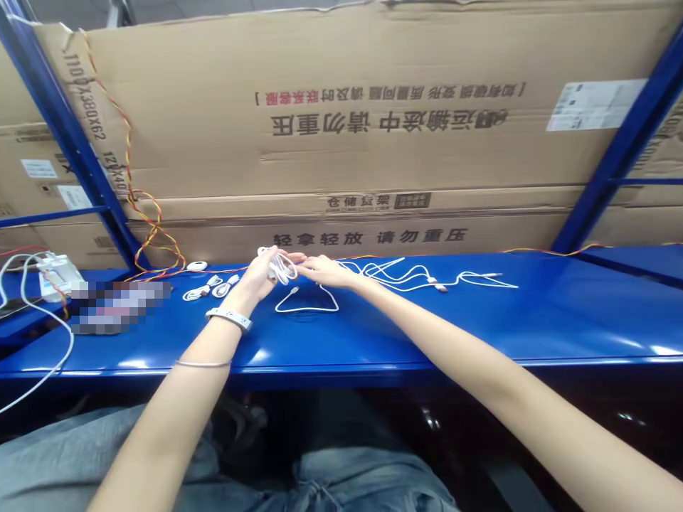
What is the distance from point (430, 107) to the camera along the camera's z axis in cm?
46.5

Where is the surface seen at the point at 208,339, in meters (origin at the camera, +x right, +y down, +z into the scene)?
(-0.162, 0.135, 0.249)

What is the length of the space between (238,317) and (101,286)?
1.455 feet

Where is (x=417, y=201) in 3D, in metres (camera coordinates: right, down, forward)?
(0.168, -0.167, 0.565)

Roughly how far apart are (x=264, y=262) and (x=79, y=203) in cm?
56.2

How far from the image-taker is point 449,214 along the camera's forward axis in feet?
1.994

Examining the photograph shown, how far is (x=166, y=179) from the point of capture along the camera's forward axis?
546 millimetres

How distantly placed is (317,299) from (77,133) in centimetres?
65.2

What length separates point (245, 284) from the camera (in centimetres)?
32.1

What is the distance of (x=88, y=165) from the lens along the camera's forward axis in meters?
0.389

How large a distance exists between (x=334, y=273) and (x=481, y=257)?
47.3 cm

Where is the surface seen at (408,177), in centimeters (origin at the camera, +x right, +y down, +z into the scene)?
(13.9, -22.6, 53.1)

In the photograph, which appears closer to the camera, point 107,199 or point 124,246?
point 107,199

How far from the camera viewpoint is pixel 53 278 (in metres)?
0.386

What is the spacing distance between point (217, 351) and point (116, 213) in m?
0.532

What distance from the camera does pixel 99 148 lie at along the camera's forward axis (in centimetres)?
38.6

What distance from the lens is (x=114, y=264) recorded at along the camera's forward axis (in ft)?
1.781

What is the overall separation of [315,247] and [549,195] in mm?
564

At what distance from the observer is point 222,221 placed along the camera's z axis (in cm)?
50.4
